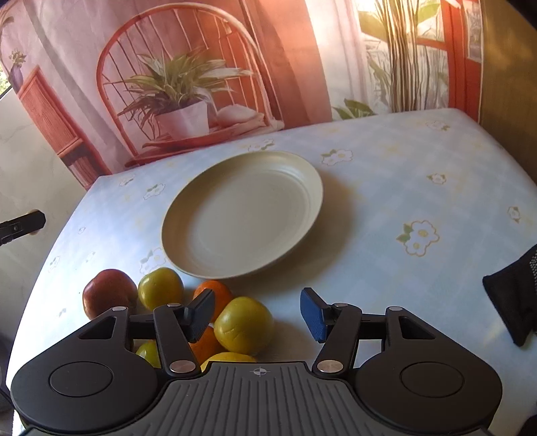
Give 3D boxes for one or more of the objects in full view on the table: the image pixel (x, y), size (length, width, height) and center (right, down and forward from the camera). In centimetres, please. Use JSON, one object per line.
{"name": "yellow fruit", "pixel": [162, 285], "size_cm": [4.4, 2.5, 4.3], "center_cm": [-10.0, 7.5, 22.4]}
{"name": "beige plate", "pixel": [244, 212], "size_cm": [19.1, 17.6, 2.3], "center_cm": [-3.6, -1.4, 29.9]}

